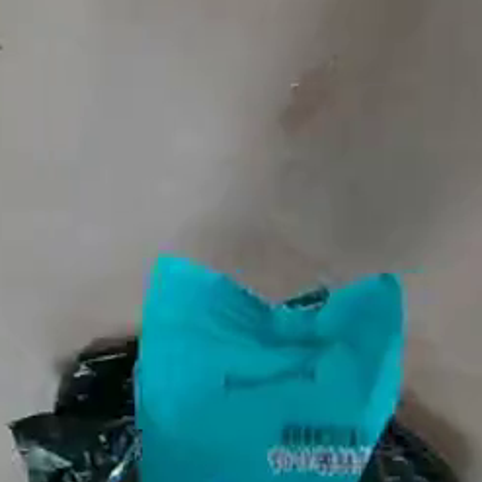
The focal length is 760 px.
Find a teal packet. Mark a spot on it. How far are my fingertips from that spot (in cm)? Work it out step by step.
Where the fingertips would meet: pixel (259, 478), depth ≈ 15.6 cm
Teal packet: pixel (266, 397), depth ≈ 13.7 cm
Forward = object depth - fingertip depth = 13.7 - 15.6 = -1.9 cm
Right of the fingertips ≈ 0.2 cm
Down from the fingertips ≈ -2.1 cm
Straight-line distance = √(forward² + right² + down²) = √((-1.9)² + 0.2² + (-2.1)²) = 2.8 cm
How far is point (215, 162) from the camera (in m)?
0.497
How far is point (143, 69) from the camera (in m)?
0.461
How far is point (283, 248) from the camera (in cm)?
53.6
